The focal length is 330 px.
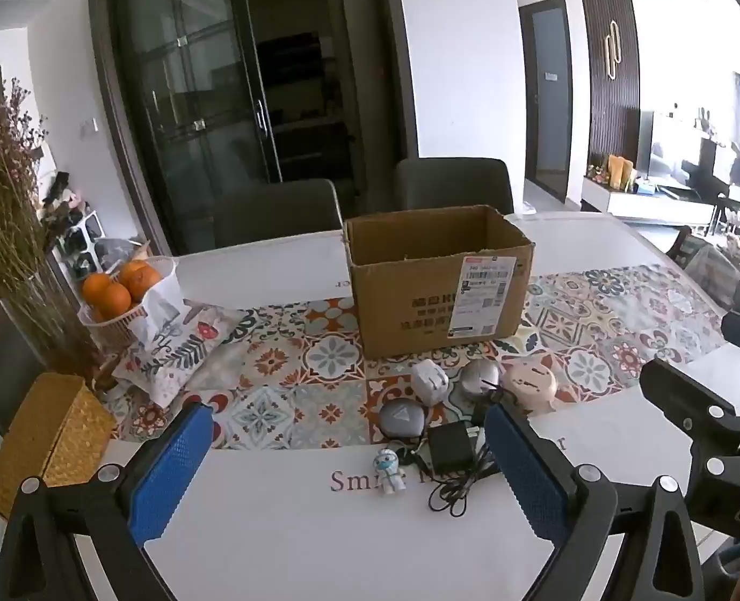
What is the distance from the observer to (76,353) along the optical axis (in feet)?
1.35

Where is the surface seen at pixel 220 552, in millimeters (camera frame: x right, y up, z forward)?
(-155, -271, 250)

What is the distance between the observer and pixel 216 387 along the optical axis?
0.45 m

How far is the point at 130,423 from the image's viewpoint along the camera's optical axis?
1.267 feet

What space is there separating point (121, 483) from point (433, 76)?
66.93 inches

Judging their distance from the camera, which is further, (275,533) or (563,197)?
(563,197)

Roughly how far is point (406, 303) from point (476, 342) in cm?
13.8

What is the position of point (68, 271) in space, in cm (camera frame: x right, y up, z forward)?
(-188.9, 20.4, 142.7)

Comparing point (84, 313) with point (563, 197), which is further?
point (563, 197)

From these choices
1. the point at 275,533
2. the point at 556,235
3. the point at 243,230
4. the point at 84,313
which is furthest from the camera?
the point at 243,230

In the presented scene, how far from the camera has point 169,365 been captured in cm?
41.8

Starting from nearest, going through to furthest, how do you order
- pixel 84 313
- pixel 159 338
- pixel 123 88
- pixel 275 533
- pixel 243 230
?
pixel 275 533 < pixel 159 338 < pixel 84 313 < pixel 243 230 < pixel 123 88

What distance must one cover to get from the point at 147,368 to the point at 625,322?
2.624 ft

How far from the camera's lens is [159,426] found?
386mm

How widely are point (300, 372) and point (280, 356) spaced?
53 millimetres

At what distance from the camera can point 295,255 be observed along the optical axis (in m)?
0.75

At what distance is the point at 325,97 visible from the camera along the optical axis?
1847 millimetres

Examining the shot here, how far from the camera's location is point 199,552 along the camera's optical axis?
246 mm

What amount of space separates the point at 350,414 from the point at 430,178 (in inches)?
31.50

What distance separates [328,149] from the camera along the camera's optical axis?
2.15 m

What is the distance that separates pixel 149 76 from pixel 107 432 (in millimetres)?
1812

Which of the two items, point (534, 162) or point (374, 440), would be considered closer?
point (374, 440)

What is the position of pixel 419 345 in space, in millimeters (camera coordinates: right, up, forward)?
(69, -62, 455)
